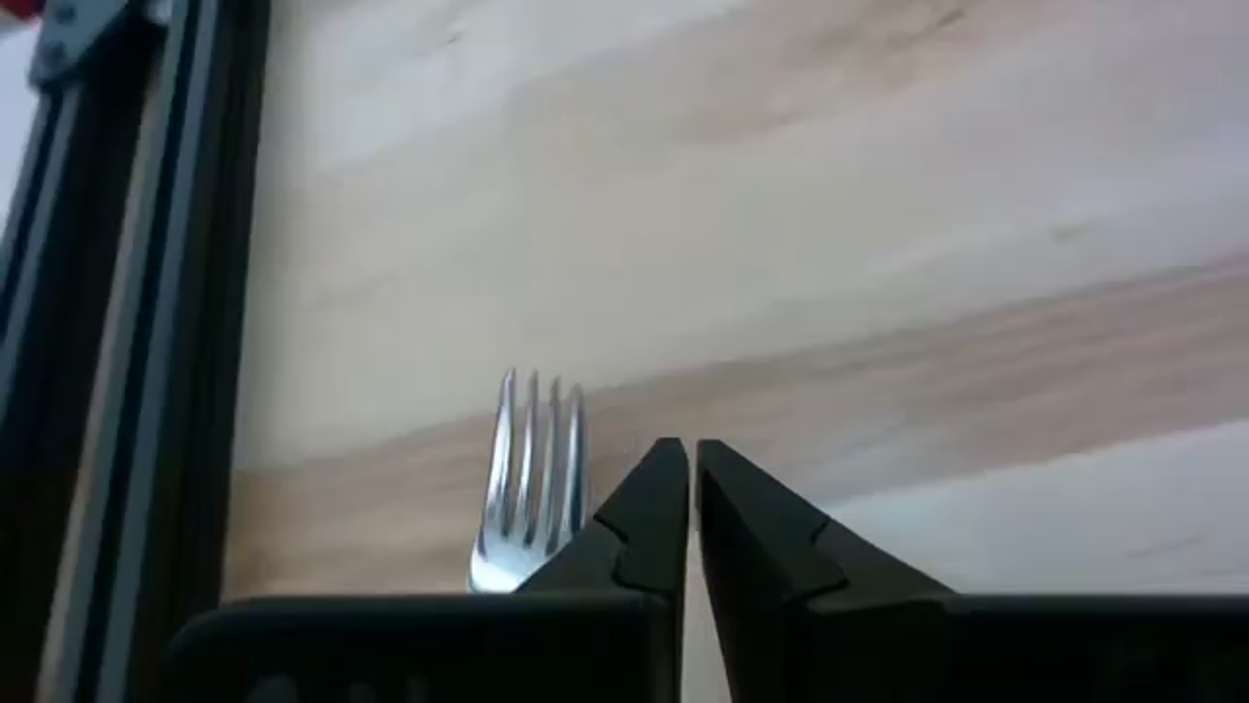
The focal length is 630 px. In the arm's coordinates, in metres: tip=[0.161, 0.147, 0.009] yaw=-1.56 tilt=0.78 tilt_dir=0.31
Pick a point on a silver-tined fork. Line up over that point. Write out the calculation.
Silver-tined fork: pixel (522, 487)
Where the gripper would land: (710, 490)
Gap right in the image ~ -0.040 m
Gap up in the image ~ 0.002 m
Image right, in the arm's axes = (cos(yaw), sin(yaw)) = (cos(-1.56), sin(-1.56)) = (0.011, -1.000)
Image up, in the arm's axes = (-sin(yaw), cos(yaw)) = (1.000, 0.011)
Move = gap right * image right + gap up * image up = -0.040 * (0.011, -1.000) + 0.002 * (1.000, 0.011) = (0.002, 0.040) m
Goal = tip + move = (0.161, 0.147) + (0.002, 0.040) = (0.163, 0.187) m
Distance to move = sqrt(0.002**2 + 0.040**2) = 0.040 m
Lined up before the move (within 0.02 m)? 0.040 >= 0.02, so no
